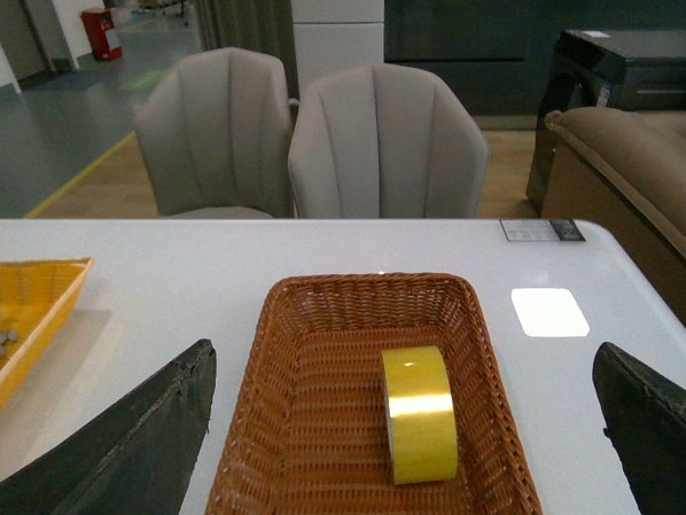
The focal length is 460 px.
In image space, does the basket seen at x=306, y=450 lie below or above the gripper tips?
The basket seen at x=306, y=450 appears below the gripper tips in the picture.
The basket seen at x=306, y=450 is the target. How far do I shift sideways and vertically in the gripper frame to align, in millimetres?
Move 66 millimetres to the left and 308 millimetres down.
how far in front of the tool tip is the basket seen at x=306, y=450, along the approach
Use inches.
8 inches from the fingertips.
